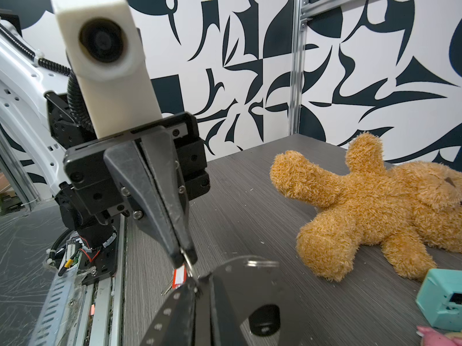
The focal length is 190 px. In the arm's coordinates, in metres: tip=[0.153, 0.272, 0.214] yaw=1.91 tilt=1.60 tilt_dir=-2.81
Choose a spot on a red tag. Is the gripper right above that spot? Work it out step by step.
Red tag: pixel (178, 277)
Going straight down, the gripper lands at: (201, 285)
Error right in the picture ~ -0.070 m
Error up in the picture ~ 0.167 m
Picture right, in the arm's axes = (cos(yaw), sin(yaw)) = (cos(1.91), sin(1.91)) = (-0.333, 0.943)
Picture up, in the arm's axes = (-sin(yaw), cos(yaw)) = (-0.943, -0.333)
Move = error right * picture right + error up * picture up = -0.070 * (-0.333, 0.943) + 0.167 * (-0.943, -0.333) = (-0.134, -0.122) m
New position = tip + move = (0.153, 0.272) + (-0.134, -0.122) = (0.019, 0.150) m
Distance to move = sqrt((-0.134)**2 + (-0.122)**2) = 0.181 m
Lined up (within 0.02 m)? 0.181 >= 0.02, so no
